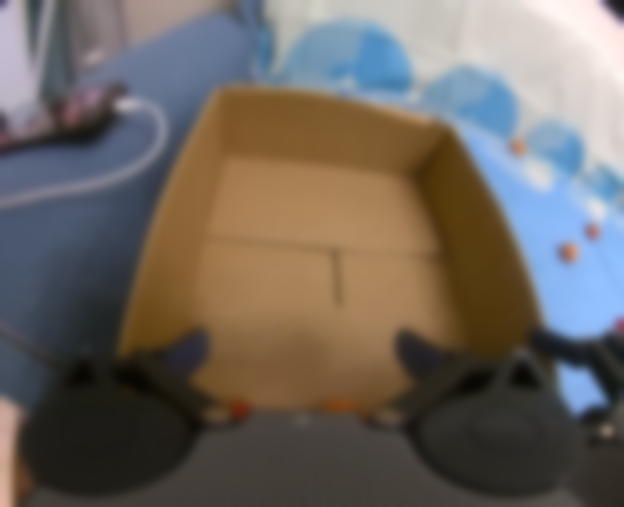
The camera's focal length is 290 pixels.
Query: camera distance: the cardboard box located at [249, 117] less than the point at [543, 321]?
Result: no
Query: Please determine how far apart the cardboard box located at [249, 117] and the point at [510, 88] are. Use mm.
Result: 587 mm
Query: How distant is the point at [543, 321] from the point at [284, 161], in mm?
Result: 326 mm
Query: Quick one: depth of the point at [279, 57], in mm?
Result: 469 mm
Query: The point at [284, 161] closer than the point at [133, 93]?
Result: no
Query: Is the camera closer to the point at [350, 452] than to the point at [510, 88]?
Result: yes
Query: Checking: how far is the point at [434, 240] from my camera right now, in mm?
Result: 311 mm
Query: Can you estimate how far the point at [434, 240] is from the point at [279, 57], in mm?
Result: 454 mm
